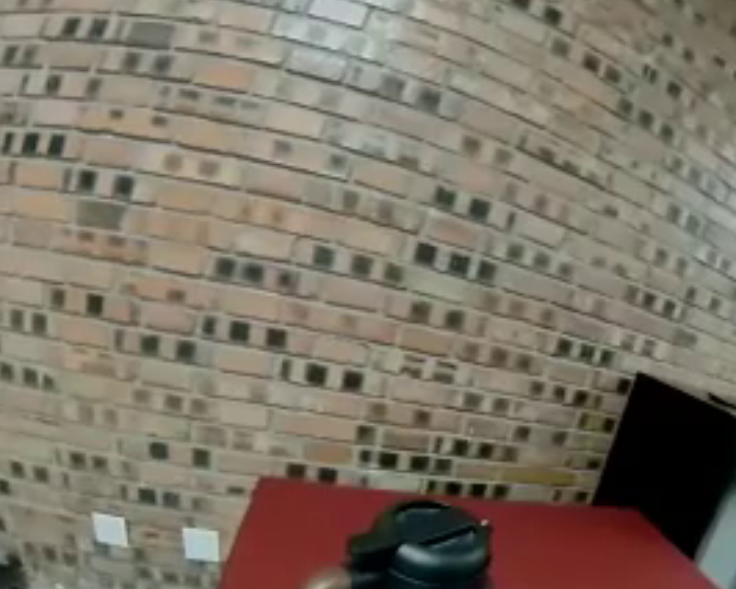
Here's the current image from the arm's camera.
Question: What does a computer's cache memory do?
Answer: Stores frequently used data for quick access

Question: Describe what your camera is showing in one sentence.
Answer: A patterned brick wall fills most of the view, with a red tabletop at the bottom, a black rounded object in front of it, a dark panel on the right and two white squares low on the wall at the left.

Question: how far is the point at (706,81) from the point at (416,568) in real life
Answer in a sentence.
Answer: Measured in 3D, the distance from the point at (416,568) to the point at (706,81) is 1.29 m.

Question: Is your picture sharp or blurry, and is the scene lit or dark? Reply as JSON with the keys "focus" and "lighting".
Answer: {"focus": "blurry", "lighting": "lit"}

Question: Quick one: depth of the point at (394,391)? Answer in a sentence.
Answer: From the lens, the point at (394,391) is about 0.94 m away.

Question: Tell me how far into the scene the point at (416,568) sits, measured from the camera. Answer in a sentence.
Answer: From the lens, the point at (416,568) is about 0.25 m away.

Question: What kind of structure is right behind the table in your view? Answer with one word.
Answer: Wall

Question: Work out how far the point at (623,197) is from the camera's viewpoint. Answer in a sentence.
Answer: In camera coordinates, the point at (623,197) has a depth of 0.89 m.

